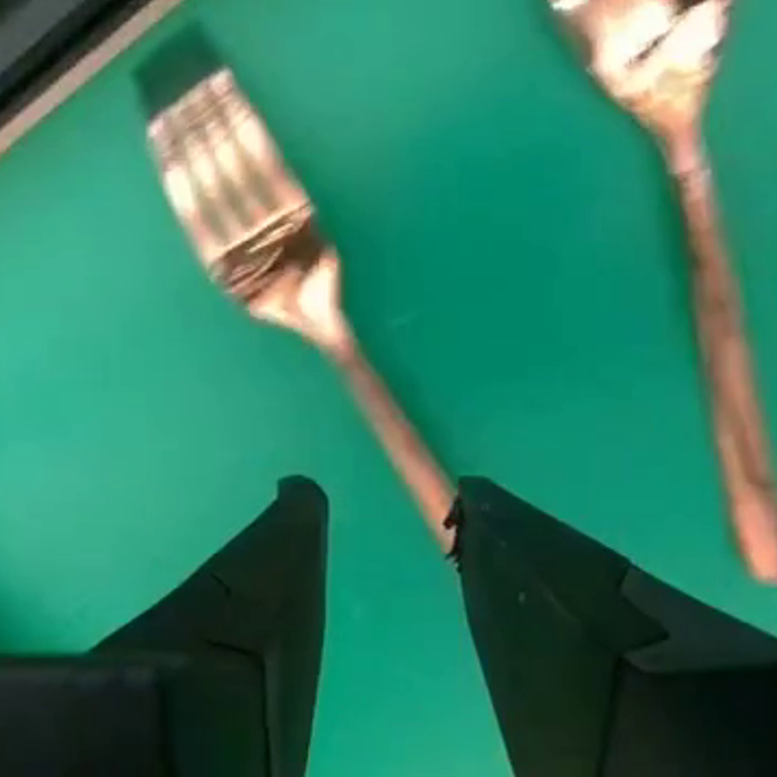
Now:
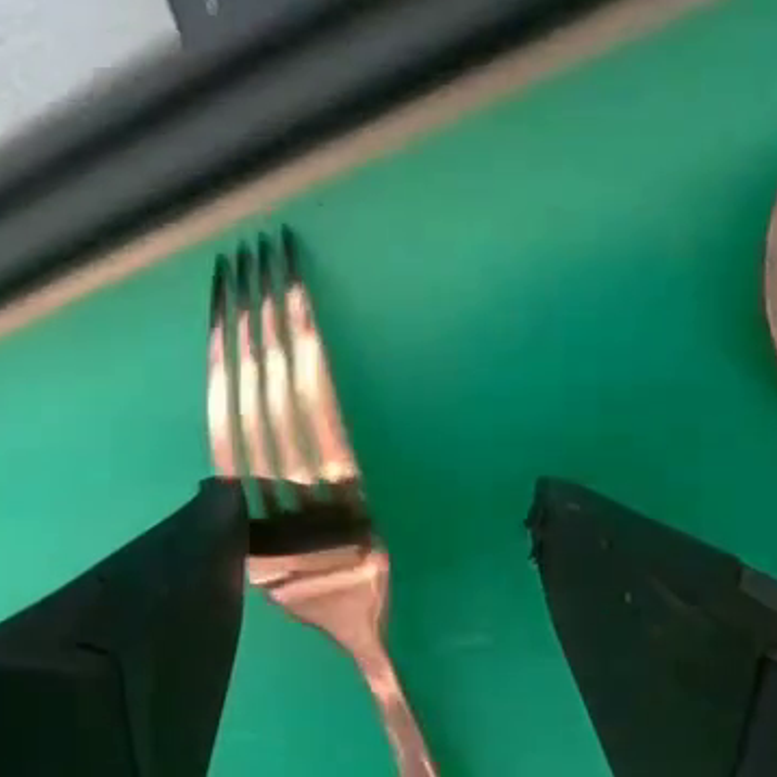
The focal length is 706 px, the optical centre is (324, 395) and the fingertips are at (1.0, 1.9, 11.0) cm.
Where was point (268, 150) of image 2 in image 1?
out of view
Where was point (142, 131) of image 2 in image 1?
out of view
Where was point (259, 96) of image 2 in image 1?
out of view
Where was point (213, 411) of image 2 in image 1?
[177, 198]
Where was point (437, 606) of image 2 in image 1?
[381, 296]
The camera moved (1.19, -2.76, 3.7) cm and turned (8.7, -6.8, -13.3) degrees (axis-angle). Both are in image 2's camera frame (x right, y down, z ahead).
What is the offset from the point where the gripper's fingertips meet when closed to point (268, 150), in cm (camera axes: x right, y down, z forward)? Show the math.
Same point in image 1: out of view, so can't triangulate
Depth by eye ≈ 11.4 cm
Right of the camera = (x - centre x) × depth / focal length = (268 - 324) × 11.4 / 706 = -0.9 cm
Down from the camera = (y - centre y) × depth / focal length = (150 - 395) × 11.4 / 706 = -4.0 cm
From the fingertips = (right, down, depth) - fingertips = (-0.9, -4.0, 11.4) - (1.0, 1.9, 11.0) = (-1.9, -5.9, 0.4) cm
Is that point where the fingertips would close? no
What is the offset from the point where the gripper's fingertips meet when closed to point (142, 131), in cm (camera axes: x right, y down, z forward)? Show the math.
Same point in image 1: out of view, so can't triangulate
Depth by eye ≈ 11.6 cm
Right of the camera = (x - centre x) × depth / focal length = (142 - 324) × 11.6 / 706 = -3.0 cm
Down from the camera = (y - centre y) × depth / focal length = (131 - 395) × 11.6 / 706 = -4.3 cm
From the fingertips = (right, down, depth) - fingertips = (-3.0, -4.3, 11.6) - (1.0, 1.9, 11.0) = (-4.0, -6.2, 0.6) cm
Is that point where the fingertips would close? no
